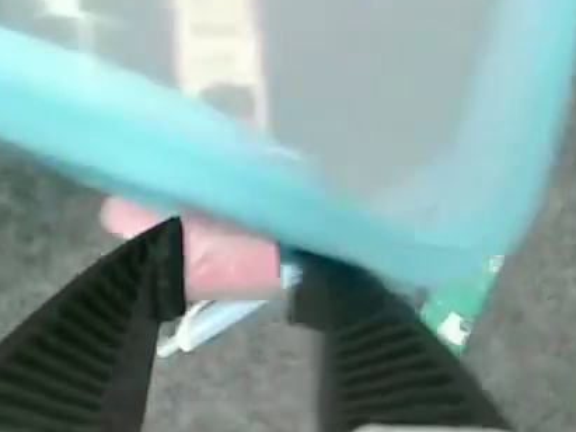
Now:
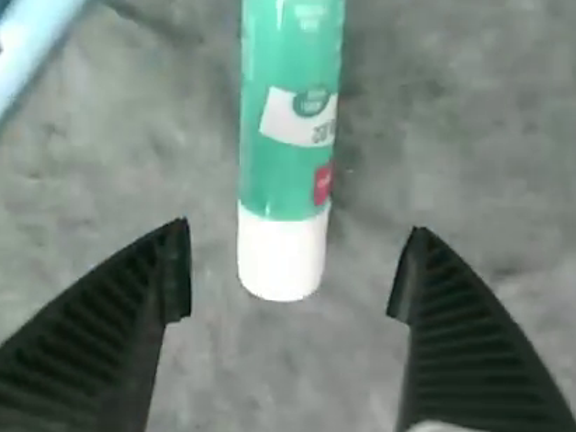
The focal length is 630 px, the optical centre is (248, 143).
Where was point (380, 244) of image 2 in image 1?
hidden
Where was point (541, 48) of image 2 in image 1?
out of view
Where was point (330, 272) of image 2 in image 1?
hidden
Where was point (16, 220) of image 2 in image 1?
[250, 345]
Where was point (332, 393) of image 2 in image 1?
out of view
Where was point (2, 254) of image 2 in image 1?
[230, 364]
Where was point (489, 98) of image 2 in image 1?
[552, 336]
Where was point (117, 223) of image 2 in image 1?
[312, 360]
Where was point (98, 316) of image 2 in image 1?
on the gripper
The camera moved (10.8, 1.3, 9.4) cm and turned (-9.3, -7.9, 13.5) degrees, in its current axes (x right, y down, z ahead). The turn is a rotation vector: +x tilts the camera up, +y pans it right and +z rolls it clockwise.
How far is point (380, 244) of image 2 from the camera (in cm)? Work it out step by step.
Same point in image 1: hidden, so can't triangulate
Estimated depth ≈ 16.1 cm
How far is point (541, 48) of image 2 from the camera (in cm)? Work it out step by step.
Same point in image 1: out of view, so can't triangulate
Estimated depth ≈ 13.8 cm
